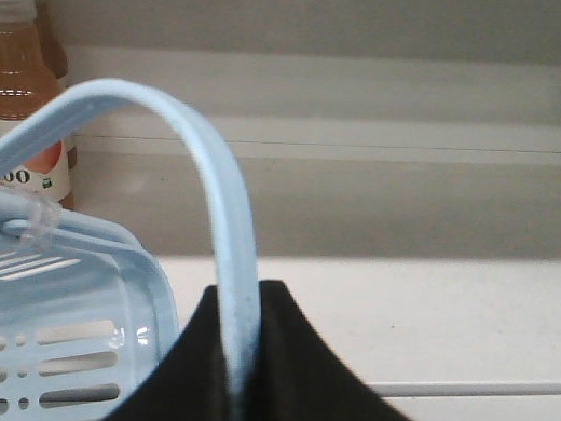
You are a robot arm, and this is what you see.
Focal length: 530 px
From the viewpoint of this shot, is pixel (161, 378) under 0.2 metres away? Yes.
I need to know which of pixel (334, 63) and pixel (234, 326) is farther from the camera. Pixel (334, 63).
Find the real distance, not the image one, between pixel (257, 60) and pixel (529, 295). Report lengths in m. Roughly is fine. 0.35 metres.
